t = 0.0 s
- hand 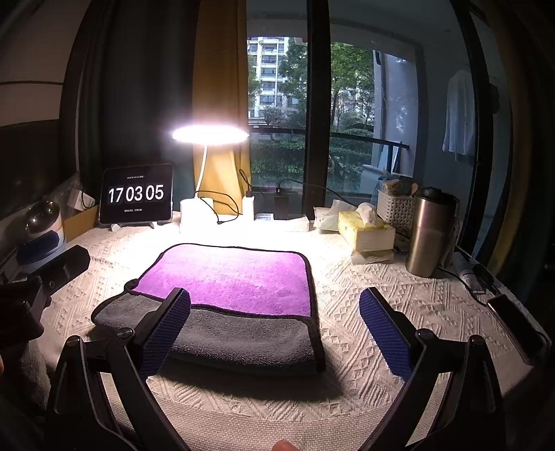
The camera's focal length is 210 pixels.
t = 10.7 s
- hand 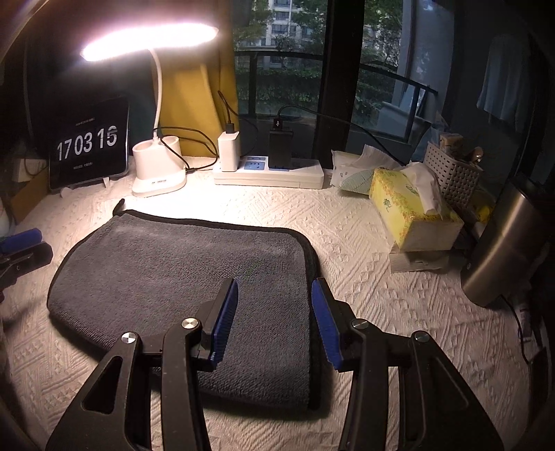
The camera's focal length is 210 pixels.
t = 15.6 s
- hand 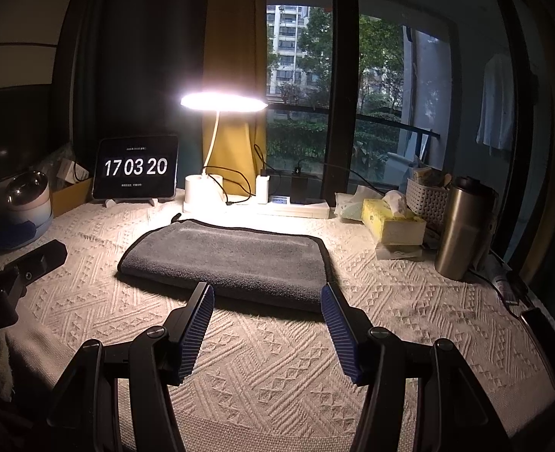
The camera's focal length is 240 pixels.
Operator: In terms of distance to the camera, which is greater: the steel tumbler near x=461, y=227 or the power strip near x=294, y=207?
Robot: power strip
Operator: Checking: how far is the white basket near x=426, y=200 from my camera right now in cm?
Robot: 45.9
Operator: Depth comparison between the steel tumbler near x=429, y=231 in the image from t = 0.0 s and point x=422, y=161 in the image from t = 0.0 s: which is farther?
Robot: point x=422, y=161 in the image from t = 0.0 s
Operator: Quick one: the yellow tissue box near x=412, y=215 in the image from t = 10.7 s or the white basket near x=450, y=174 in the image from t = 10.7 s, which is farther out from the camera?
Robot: white basket
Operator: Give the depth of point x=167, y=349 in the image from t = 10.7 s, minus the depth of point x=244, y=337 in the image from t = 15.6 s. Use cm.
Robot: -16.4
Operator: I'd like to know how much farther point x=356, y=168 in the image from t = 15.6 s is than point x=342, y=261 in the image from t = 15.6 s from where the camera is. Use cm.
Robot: 232.4
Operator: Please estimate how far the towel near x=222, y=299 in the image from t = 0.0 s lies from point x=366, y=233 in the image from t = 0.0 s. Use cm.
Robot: 28.8
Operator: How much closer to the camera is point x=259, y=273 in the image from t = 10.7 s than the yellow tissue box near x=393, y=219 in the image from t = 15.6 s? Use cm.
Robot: 16.7
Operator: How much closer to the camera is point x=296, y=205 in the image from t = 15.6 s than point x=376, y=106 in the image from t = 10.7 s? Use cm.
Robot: 159.4
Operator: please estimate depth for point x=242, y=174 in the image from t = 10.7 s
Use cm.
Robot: 34.1
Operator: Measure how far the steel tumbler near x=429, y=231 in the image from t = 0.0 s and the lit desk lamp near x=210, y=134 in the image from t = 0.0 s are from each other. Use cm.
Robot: 45.3
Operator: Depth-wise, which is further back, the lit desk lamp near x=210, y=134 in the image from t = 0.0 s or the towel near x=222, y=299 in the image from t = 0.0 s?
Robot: lit desk lamp
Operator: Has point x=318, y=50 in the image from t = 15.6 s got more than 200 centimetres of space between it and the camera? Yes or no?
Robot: No.
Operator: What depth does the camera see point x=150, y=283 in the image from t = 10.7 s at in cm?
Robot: 18.3
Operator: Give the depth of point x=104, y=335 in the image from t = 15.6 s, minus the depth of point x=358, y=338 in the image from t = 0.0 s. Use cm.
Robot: -4.5
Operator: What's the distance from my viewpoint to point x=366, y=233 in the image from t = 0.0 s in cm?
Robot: 39.3
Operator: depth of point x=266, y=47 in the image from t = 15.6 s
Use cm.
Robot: 42.8
